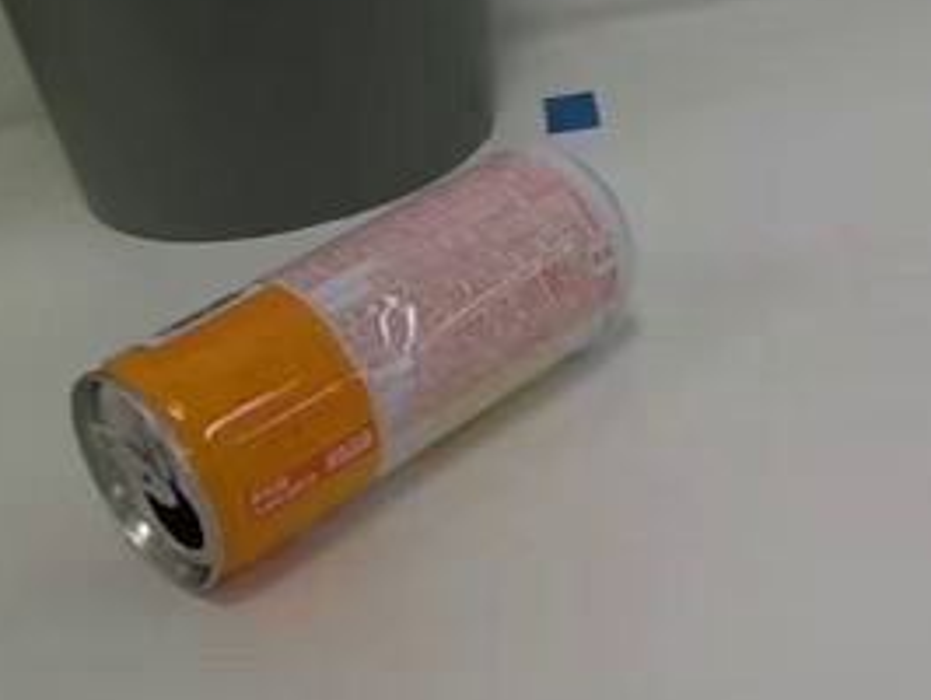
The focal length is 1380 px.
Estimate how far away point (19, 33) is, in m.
0.454
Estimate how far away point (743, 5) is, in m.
0.568
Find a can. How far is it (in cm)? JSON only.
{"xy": [229, 435], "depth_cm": 27.3}
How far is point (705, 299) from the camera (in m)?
0.368
